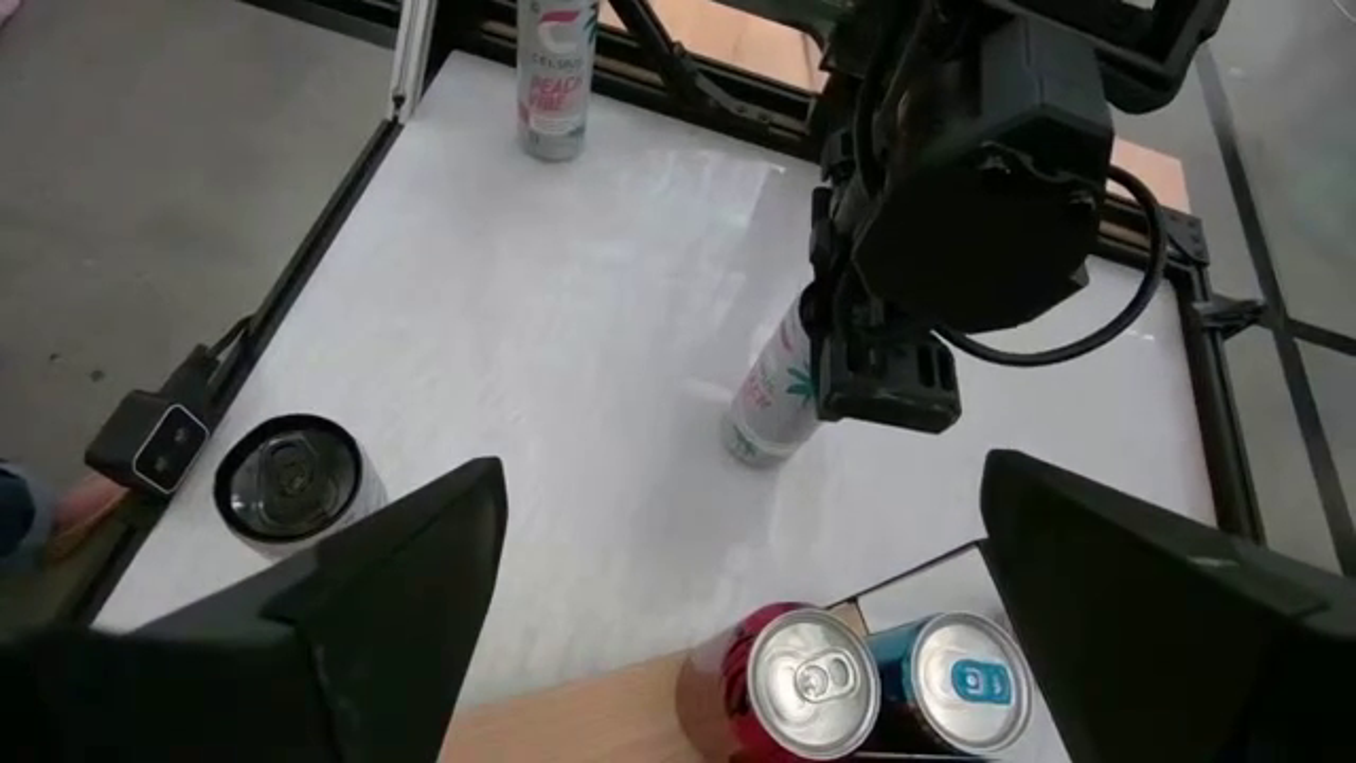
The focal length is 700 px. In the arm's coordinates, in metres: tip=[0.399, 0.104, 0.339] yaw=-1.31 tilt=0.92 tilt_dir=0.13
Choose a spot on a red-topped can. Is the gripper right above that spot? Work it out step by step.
Red-topped can: pixel (806, 679)
Going straight down, the gripper lands at: (596, 709)
Offset right in the image ≈ 0.072 m
Offset up in the image ≈ 0.001 m
Image right, in the arm's axes = (cos(yaw), sin(yaw)) = (cos(-1.31), sin(-1.31)) = (0.258, -0.966)
Image up, in the arm's axes = (-sin(yaw), cos(yaw)) = (0.966, 0.258)
Move = offset right * image right + offset up * image up = 0.072 * (0.258, -0.966) + 0.001 * (0.966, 0.258) = (0.020, -0.069) m
Goal = tip + move = (0.399, 0.104) + (0.020, -0.069) = (0.419, 0.035) m
Length of the move = sqrt(0.020^2 + (-0.069)^2) = 0.072 m
Lined up (within 0.02 m)? 0.072 >= 0.02, so no
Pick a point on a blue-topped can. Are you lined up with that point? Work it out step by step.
Blue-topped can: pixel (958, 683)
Going straight down, the gripper lands at: (596, 709)
Offset right in the image ≈ 0.130 m
Offset up in the image ≈ -0.002 m
Image right, in the arm's axes = (cos(yaw), sin(yaw)) = (cos(-1.31), sin(-1.31)) = (0.258, -0.966)
Image up, in the arm's axes = (-sin(yaw), cos(yaw)) = (0.966, 0.258)
Move = offset right * image right + offset up * image up = 0.130 * (0.258, -0.966) + (-0.002) * (0.966, 0.258) = (0.032, -0.126) m
Goal = tip + move = (0.399, 0.104) + (0.032, -0.126) = (0.431, -0.022) m
Length of the move = sqrt(0.032^2 + (-0.126)^2) = 0.130 m
Lined up (within 0.02 m)? 0.130 >= 0.02, so no
